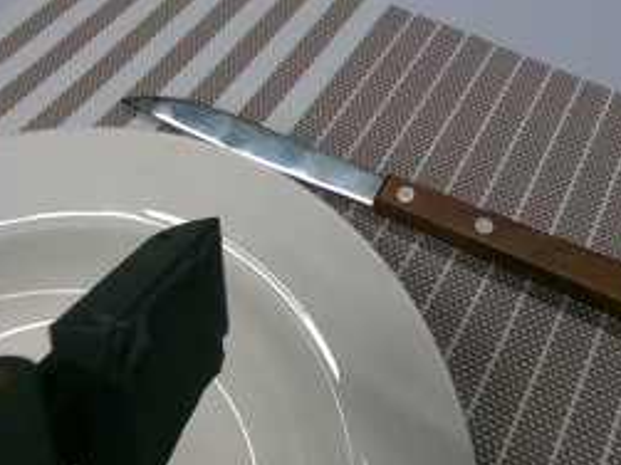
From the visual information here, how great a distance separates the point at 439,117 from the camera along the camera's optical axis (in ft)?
0.66

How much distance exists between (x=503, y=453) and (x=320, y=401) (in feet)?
0.19

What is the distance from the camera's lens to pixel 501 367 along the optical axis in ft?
0.51

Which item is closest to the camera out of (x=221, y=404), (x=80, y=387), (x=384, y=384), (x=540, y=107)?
(x=80, y=387)

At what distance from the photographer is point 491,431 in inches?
5.84

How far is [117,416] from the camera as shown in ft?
0.23

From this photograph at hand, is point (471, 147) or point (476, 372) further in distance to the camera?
point (471, 147)

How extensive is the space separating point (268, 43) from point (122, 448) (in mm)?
190

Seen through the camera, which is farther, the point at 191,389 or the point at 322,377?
the point at 322,377

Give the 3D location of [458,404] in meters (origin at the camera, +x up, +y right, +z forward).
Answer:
(-0.038, 0.033, 0.117)

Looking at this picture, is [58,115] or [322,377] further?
[58,115]

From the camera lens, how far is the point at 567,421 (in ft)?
0.48

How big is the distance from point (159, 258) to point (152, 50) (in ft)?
0.57

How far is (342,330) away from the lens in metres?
0.13

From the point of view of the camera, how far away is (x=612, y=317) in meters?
0.16

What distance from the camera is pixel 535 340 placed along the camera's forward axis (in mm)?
158

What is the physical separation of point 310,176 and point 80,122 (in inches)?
3.68

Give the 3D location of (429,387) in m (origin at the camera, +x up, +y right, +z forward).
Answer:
(-0.035, 0.027, 0.121)

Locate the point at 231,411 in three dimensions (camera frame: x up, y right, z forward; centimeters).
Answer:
(-4.7, -2.0, 14.6)

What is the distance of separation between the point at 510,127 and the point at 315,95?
7.7 centimetres

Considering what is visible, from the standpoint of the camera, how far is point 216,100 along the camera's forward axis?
0.707 ft

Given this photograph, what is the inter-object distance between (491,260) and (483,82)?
80mm

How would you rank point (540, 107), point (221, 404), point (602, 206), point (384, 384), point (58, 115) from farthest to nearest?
point (58, 115) → point (540, 107) → point (602, 206) → point (221, 404) → point (384, 384)
